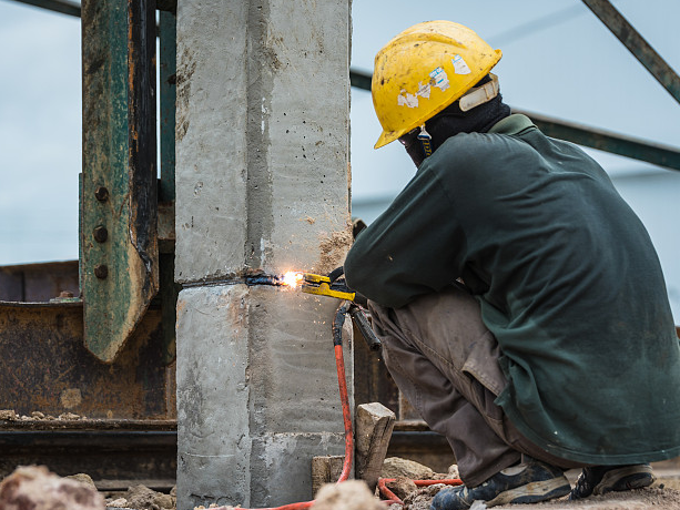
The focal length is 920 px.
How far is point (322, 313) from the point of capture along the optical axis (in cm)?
369

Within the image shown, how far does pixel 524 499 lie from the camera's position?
2.90 metres

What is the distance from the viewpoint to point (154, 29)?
14.3 ft

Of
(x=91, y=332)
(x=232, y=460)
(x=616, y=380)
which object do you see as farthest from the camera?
(x=91, y=332)

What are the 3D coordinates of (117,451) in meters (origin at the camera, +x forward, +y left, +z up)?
(4.64, 1.12, -0.99)

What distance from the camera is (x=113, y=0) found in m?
4.28

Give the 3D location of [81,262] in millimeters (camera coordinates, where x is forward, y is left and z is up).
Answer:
(4391, 1230, -34)

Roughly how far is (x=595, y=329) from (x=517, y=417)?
35cm

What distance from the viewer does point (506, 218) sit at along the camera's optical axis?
2801mm

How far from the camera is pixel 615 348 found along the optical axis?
9.02 feet

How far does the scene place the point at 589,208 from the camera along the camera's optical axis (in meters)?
2.82

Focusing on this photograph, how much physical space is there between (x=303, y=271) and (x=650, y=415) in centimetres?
145

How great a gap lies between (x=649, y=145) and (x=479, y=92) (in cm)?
472

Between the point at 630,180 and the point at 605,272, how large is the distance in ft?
39.8

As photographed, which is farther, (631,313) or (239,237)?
(239,237)

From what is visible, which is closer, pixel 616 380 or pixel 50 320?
pixel 616 380

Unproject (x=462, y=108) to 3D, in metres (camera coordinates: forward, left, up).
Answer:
(3.15, -0.42, 0.50)

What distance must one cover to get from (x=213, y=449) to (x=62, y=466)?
138 centimetres

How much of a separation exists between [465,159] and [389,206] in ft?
0.97

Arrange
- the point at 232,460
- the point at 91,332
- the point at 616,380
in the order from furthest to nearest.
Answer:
the point at 91,332 > the point at 232,460 > the point at 616,380

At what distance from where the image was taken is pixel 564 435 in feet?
9.05

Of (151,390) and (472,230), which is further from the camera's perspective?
(151,390)

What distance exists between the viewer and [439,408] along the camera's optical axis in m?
3.12
